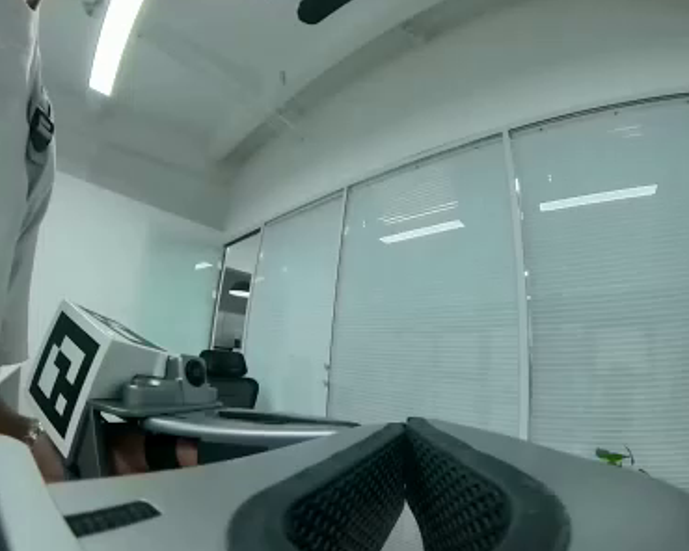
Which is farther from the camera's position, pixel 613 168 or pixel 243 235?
pixel 243 235

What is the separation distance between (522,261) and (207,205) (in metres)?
3.287

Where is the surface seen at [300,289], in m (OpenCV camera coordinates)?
(-0.304, 0.096, 1.982)

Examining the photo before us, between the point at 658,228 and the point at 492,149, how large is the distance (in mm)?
844

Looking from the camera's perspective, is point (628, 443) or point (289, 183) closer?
point (628, 443)

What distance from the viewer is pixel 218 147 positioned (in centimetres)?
307.2

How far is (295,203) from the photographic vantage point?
90.12 inches

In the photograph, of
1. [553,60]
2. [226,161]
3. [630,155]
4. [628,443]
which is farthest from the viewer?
[226,161]

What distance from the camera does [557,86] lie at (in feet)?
3.263

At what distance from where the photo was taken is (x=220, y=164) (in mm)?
3332

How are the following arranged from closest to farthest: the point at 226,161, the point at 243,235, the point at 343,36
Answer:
the point at 343,36 < the point at 243,235 < the point at 226,161

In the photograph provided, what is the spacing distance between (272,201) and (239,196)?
35.31 inches

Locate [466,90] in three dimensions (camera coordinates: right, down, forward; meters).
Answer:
(0.667, -1.115, 1.383)

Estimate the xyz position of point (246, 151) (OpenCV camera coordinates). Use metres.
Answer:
(-1.243, -1.504, 3.368)

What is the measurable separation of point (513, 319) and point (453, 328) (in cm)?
26.8

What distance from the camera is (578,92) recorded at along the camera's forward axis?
0.913 m

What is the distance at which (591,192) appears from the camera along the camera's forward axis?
2.751ft

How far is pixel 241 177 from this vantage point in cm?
338.5

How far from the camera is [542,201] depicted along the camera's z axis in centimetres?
98.3

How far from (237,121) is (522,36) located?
2616mm

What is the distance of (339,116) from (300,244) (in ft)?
3.714

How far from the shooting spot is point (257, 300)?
2364 millimetres

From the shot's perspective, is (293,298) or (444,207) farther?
(293,298)
